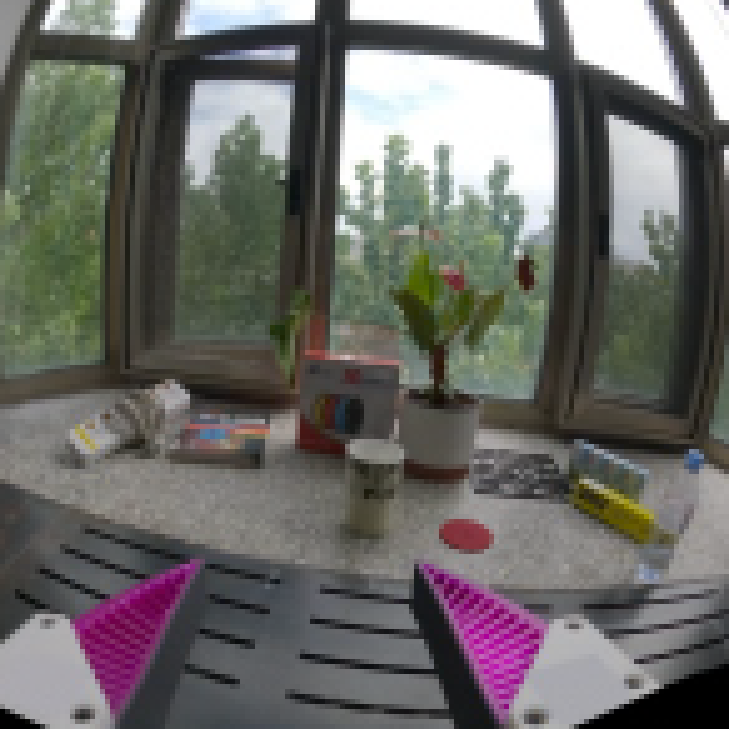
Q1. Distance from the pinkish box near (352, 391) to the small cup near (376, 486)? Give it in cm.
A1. 31.5

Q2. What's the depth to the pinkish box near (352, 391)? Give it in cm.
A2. 90.0

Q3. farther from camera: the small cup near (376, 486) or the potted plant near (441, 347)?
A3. potted plant

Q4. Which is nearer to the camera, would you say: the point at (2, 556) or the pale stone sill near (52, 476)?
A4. point at (2, 556)

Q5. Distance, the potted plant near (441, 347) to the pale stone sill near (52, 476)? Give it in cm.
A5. 81.0

